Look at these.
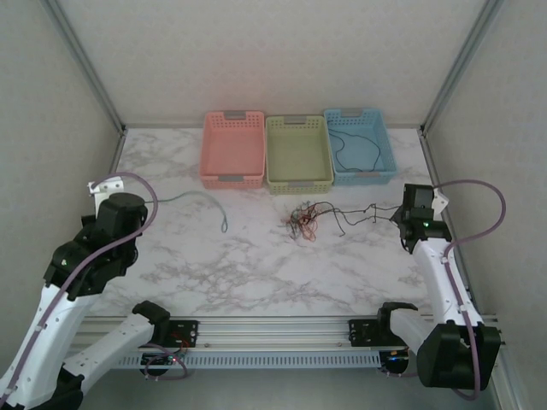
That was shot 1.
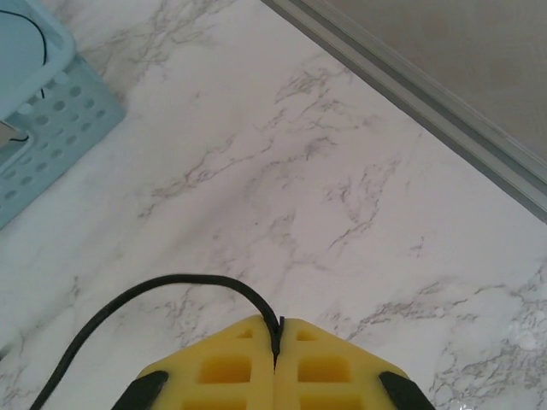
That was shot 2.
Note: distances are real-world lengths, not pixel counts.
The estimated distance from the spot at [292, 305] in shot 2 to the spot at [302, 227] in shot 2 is 6 cm.
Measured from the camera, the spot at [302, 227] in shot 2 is 24 cm away.
